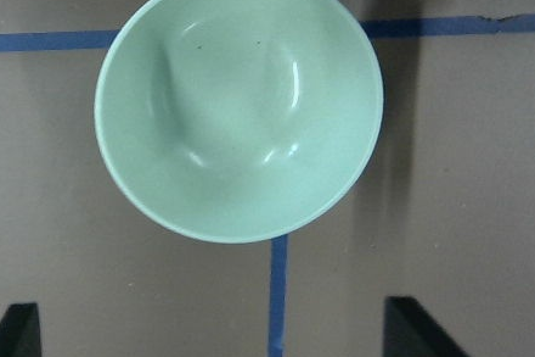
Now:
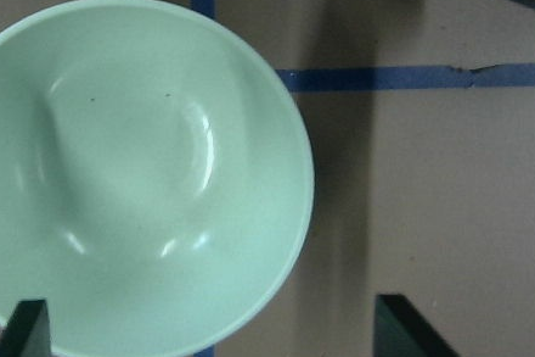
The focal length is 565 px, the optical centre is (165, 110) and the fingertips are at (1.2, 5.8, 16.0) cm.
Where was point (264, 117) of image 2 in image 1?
[342, 56]
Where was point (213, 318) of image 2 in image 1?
[297, 210]
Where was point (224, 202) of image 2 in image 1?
[304, 124]
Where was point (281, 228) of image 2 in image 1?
[354, 141]
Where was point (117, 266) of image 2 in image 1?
[218, 175]
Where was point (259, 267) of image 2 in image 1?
[336, 170]
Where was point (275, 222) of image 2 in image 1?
[348, 137]
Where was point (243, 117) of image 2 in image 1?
[324, 57]
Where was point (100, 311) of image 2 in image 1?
[209, 206]
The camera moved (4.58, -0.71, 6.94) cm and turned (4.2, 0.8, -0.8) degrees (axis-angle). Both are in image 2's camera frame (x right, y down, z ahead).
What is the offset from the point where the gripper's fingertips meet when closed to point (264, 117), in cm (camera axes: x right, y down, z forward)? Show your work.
In image 1: (342, 56)
Lens distortion: small
Without the rotation = (342, 56) rotated by (-4.2, -0.8, 0.8) degrees = (333, 100)
Shift in x = 333 - 264 = 69 px
Pixels from centre = 333 - 165 = 168 px
Depth = (focal length * move right - pixels from centre * move ahead) / shift = (565 * 4.58 - 168 * 6.94) / 69 = (2587.7 - 1165.92) / 69 = 1421.78 / 69 = 20.6 cm
Right of the camera = (x - centre x) * depth / focal length = (264 - 165) * 20.6 / 565 = 3.6 cm
Down from the camera = (y - centre y) * depth / focal length = (117 - 110) * 20.6 / 565 = 0.3 cm
Offset = (right, down, depth) - fingertips = (3.6, 0.3, 20.6) - (1.2, 5.8, 16.0) = (2.4, -5.5, 4.6) cm
Between the fingers? no
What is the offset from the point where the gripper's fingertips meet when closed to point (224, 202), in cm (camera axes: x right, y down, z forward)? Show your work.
In image 1: (304, 124)
Lens distortion: small
Without the rotation = (304, 124) rotated by (-4.2, -0.8, 0.8) degrees = (296, 167)
Shift in x = 296 - 224 = 72 px
Pixels from centre = 296 - 165 = 131 px
Depth = (focal length * move right - pixels from centre * move ahead) / shift = (565 * 4.58 - 131 * 6.94) / 72 = (2587.7 - 909.14) / 72 = 1678.56 / 72 = 23.3 cm
Right of the camera = (x - centre x) * depth / focal length = (224 - 165) * 23.3 / 565 = 2.4 cm
Down from the camera = (y - centre y) * depth / focal length = (202 - 110) * 23.3 / 565 = 3.8 cm
Offset = (right, down, depth) - fingertips = (2.4, 3.8, 23.3) - (1.2, 5.8, 16.0) = (1.2, -2.0, 7.3) cm
Between the fingers? no
